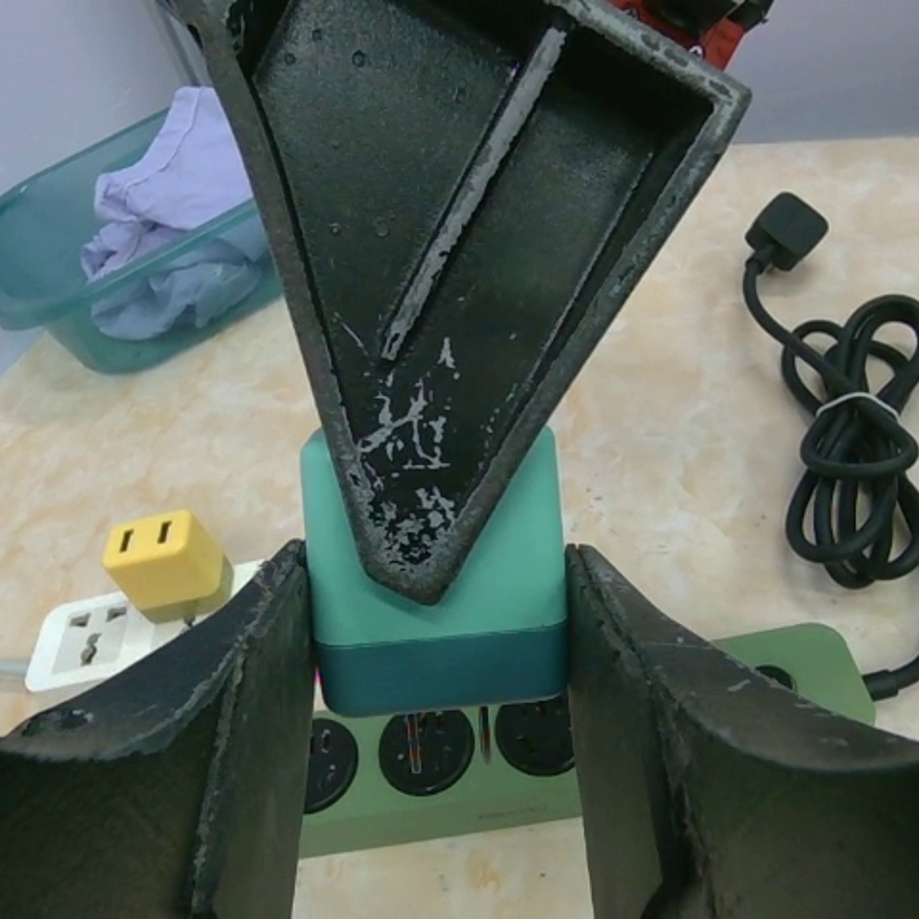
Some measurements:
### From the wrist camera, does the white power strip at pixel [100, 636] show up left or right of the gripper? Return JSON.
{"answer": "left"}

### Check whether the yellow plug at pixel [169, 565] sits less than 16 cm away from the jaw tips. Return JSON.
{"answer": false}

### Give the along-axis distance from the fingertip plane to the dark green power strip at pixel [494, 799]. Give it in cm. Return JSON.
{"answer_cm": 1.4}

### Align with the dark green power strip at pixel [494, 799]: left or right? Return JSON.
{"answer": "right"}

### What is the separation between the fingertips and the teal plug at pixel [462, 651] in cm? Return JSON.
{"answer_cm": 2.3}

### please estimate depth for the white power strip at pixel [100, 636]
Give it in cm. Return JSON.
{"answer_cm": 38.3}

